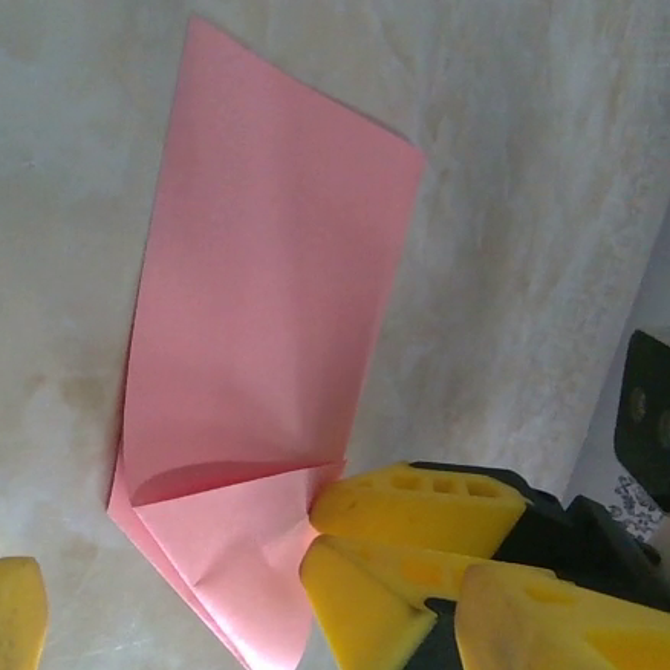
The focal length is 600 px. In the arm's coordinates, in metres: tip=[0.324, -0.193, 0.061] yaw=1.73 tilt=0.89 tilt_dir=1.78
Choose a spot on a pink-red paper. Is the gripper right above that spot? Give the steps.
Pink-red paper: pixel (285, 195)
Spot straight below the gripper: (71, 482)
Gap right in the image ≈ 0.066 m
Gap up in the image ≈ 0.049 m
Image right, in the arm's axes = (cos(yaw), sin(yaw)) = (cos(1.73), sin(1.73)) = (-0.159, 0.987)
Image up, in the arm's axes = (-sin(yaw), cos(yaw)) = (-0.987, -0.159)
Move = gap right × image right + gap up × image up = 0.066 × (-0.159, 0.987) + 0.049 × (-0.987, -0.159) = (-0.059, 0.057) m
New position = tip + move = (0.324, -0.193) + (-0.059, 0.057) = (0.265, -0.136) m
Length of the move = √((-0.059)² + 0.057²) = 0.082 m
Lined up (within 0.02 m)? 0.082 ≥ 0.02, so no
